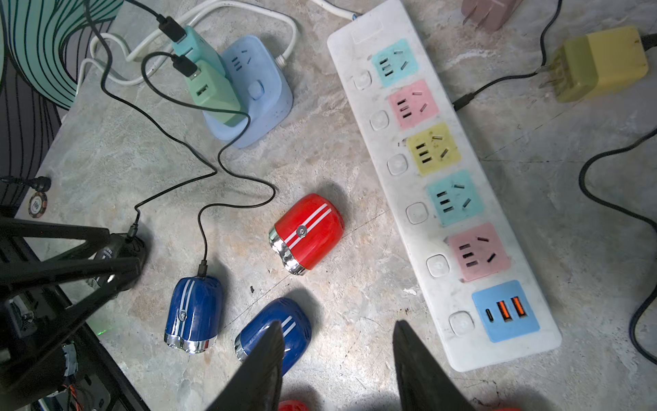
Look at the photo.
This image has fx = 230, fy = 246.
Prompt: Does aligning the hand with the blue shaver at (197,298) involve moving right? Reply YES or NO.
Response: NO

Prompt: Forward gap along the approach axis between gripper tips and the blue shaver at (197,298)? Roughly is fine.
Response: 11 cm

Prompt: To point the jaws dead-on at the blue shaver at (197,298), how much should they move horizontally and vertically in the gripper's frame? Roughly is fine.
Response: 15 cm left, 10 cm down

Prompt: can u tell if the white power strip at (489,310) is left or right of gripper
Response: Right

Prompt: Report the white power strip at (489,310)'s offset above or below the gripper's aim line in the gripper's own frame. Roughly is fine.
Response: 6 cm down

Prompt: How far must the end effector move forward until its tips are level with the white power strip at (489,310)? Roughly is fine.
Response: 6 cm

